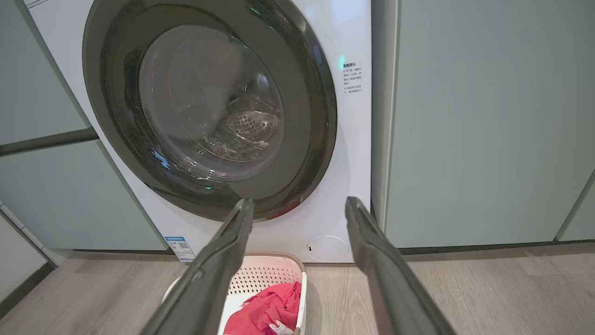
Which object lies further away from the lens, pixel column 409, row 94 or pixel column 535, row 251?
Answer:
pixel column 535, row 251
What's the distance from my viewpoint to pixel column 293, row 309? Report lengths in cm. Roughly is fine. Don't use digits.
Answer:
forty-five centimetres
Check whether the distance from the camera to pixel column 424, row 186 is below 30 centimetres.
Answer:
no
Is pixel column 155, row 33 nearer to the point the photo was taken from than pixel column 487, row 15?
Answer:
no
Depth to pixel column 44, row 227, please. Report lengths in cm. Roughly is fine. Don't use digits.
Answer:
seventy-six centimetres
